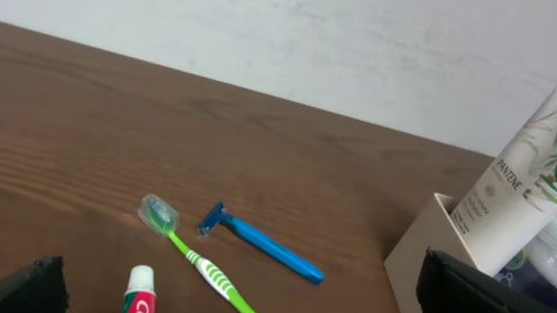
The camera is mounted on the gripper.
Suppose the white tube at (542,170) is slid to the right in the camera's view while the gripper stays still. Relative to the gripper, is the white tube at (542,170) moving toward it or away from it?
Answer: away from it
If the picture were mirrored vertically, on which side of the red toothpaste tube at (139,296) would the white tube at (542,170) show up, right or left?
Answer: right
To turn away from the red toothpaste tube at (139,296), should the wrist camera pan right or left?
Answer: right
